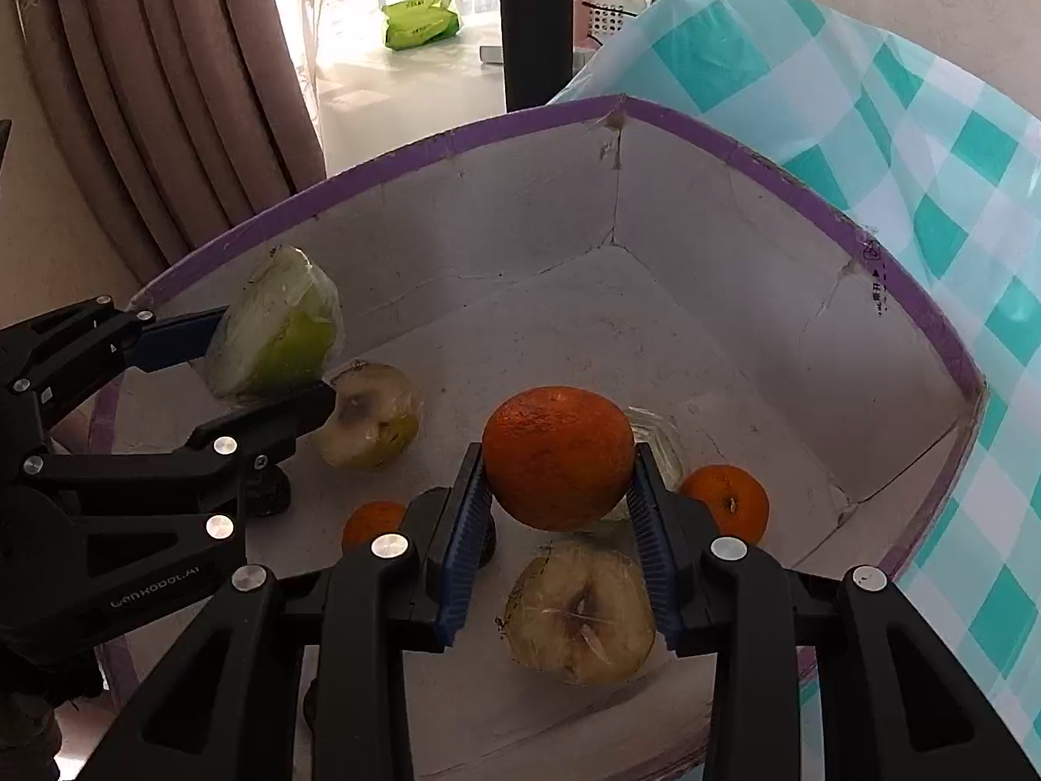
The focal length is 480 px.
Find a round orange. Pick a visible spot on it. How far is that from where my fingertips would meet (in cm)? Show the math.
Where the fingertips would meet: pixel (562, 472), depth ≈ 12.9 cm
Round orange: pixel (559, 455), depth ≈ 10.3 cm
Forward = object depth - fingertip depth = 10.3 - 12.9 = -2.6 cm
Right of the fingertips ≈ -0.1 cm
Down from the fingertips ≈ -1.1 cm
Straight-line distance = √(forward² + right² + down²) = √((-2.6)² + (-0.1)² + (-1.1)²) = 2.8 cm
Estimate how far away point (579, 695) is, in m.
0.167
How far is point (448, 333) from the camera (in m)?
0.294
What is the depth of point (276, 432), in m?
0.124
